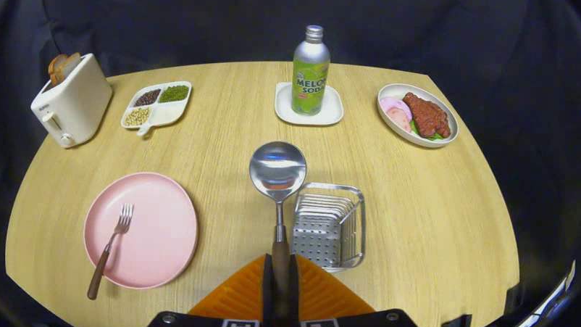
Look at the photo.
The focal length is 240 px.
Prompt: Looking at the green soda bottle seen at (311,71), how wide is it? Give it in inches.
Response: It measures about 2.3in.

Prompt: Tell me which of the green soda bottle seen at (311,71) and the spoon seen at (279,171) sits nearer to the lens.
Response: That's the spoon.

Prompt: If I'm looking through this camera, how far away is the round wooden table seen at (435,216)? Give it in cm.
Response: 31.1cm, roughly.

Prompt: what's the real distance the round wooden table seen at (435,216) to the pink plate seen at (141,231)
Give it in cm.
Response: My estimate is 45.6cm.

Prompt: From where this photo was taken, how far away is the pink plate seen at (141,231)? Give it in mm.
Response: Estimated at 299mm.

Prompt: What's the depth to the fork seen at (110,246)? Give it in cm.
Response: 25.5cm or so.

